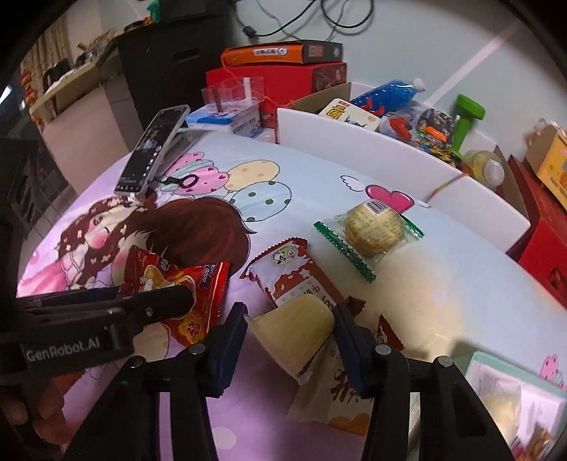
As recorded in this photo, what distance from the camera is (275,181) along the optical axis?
0.233 m

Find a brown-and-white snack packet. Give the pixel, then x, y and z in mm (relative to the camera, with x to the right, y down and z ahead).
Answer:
(290, 273), at (2, 16, 147)

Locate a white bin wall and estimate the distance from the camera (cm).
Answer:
[389,152], 23.4 cm

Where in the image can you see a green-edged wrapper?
(372, 230)

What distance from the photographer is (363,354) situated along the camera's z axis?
0.250 ft

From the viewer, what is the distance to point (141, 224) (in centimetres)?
20.3

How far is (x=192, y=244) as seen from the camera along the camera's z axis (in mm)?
188

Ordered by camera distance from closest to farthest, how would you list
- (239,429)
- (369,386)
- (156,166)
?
(369,386)
(239,429)
(156,166)

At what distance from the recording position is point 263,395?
120mm

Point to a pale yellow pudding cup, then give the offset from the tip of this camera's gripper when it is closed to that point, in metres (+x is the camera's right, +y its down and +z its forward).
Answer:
(294, 329), offset (0.002, 0.002, -0.029)

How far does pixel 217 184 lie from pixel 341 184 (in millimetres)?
143

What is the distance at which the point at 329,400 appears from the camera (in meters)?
0.102

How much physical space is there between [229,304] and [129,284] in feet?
0.268

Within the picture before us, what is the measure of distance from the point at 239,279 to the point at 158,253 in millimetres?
87

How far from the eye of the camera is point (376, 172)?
10.36 inches

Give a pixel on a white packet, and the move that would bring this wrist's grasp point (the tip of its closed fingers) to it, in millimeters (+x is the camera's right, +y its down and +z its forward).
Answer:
(340, 397), offset (29, 48, -28)

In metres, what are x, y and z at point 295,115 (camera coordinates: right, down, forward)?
(0.013, -0.198, 0.278)

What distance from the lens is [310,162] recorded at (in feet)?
0.829

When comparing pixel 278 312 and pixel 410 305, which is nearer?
pixel 278 312

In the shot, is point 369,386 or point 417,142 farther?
point 417,142

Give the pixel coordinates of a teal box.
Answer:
(514, 390)

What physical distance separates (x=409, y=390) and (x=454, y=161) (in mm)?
429

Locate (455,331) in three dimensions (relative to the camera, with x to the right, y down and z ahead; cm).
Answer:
(14.0, 6.7, 13.2)
